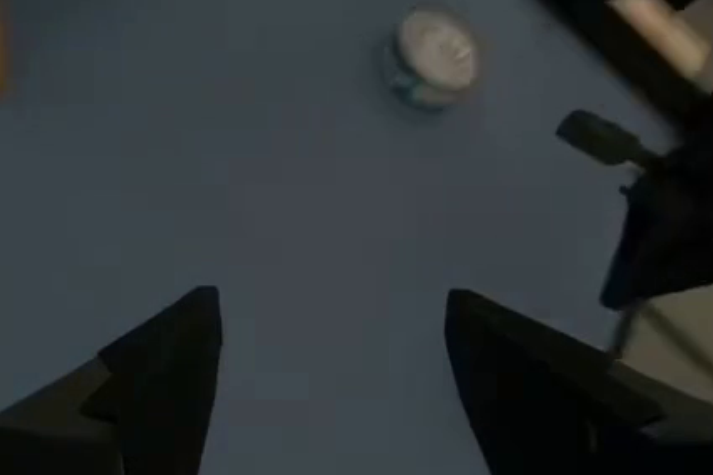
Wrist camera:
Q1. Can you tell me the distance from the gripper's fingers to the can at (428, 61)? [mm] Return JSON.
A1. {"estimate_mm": 396}

